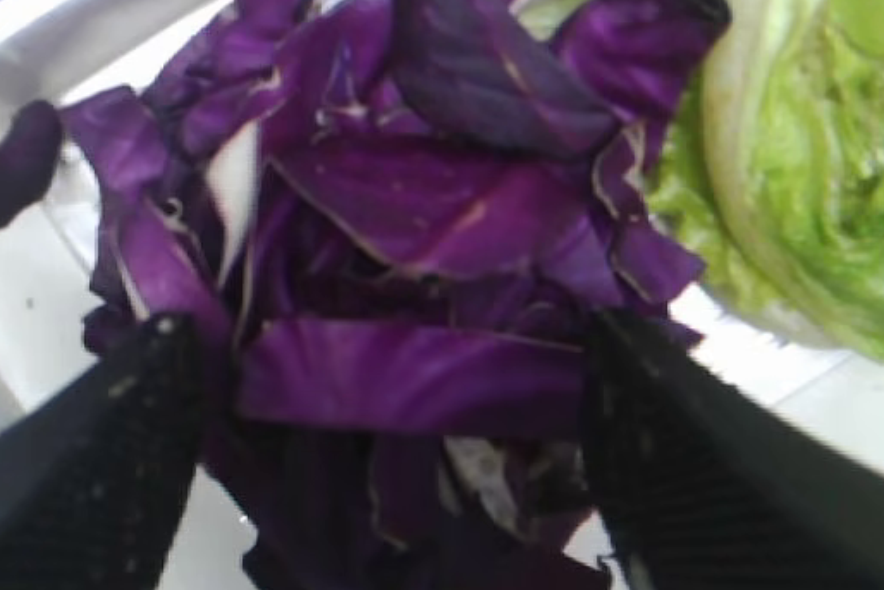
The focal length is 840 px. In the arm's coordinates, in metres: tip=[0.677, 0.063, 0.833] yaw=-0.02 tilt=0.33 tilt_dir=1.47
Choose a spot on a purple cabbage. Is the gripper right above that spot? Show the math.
Purple cabbage: at (418, 234)
Where the gripper would land: (391, 362)
Gap right in the picture ≈ 0.004 m
Gap up in the picture ≈ 0.019 m
Picture right, in the arm's axes = (cos(yaw), sin(yaw)) = (cos(-0.02), sin(-0.02)) = (1.000, -0.020)
Picture up, in the arm's axes = (-sin(yaw), cos(yaw)) = (0.020, 1.000)
Move = gap right × picture right + gap up × picture up = 0.004 × (1.000, -0.020) + 0.019 × (0.020, 1.000) = (0.004, 0.019) m
New position = tip + move = (0.677, 0.063) + (0.004, 0.019) = (0.681, 0.082) m
Length of the move = √(0.004² + 0.019²) = 0.019 m
Lined up (within 0.02 m)? 0.019 < 0.02, so yes
